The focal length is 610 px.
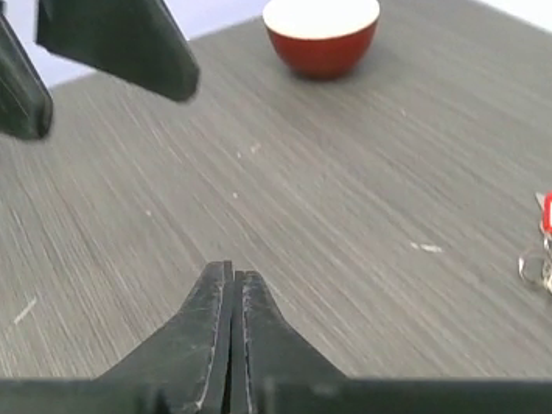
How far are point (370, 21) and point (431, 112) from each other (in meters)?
0.107

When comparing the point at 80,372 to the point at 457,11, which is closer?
the point at 80,372

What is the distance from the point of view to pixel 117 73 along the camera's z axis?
0.233 m

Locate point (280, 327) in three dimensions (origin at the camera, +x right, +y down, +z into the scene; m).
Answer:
(0.001, 0.021, 0.105)

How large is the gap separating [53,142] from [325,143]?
0.265 m

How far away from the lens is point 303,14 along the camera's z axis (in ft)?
2.146

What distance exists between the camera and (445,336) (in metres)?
0.388

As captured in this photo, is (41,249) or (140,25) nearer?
(140,25)

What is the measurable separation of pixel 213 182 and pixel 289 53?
0.170 meters

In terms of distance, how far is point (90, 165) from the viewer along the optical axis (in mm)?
552

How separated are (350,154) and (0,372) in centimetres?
32.6

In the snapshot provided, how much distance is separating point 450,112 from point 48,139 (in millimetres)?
387

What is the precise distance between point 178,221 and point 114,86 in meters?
0.246

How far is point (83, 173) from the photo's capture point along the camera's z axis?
54.4 centimetres

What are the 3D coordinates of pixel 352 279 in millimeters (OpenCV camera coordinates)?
(53, 51, 429)

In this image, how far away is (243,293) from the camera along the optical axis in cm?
12.5

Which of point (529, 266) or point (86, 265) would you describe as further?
point (86, 265)

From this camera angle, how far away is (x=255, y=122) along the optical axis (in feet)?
1.922

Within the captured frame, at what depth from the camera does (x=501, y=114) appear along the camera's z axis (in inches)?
22.36

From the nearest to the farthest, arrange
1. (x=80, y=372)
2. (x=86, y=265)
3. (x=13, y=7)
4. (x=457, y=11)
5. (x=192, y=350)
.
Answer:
(x=192, y=350)
(x=80, y=372)
(x=86, y=265)
(x=13, y=7)
(x=457, y=11)

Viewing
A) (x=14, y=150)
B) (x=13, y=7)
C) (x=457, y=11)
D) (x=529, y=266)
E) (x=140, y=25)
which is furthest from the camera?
(x=457, y=11)

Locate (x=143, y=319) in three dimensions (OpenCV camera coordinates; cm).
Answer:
(-9.1, 7.7, 41.3)

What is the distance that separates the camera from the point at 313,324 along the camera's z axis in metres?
0.401
